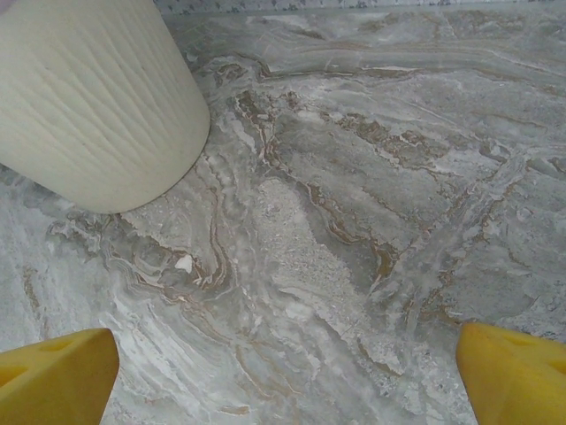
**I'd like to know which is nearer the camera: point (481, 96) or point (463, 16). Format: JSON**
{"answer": "point (481, 96)"}

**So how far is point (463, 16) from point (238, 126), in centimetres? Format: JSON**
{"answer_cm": 30.9}

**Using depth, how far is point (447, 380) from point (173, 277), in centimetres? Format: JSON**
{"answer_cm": 26.0}

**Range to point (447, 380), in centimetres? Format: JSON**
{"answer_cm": 24.4}

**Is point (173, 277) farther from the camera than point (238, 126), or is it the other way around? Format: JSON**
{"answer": "point (238, 126)"}

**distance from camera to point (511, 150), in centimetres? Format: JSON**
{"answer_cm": 31.6}

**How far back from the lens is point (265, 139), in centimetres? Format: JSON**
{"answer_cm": 41.3}

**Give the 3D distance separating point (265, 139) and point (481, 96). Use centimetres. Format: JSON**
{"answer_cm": 23.6}

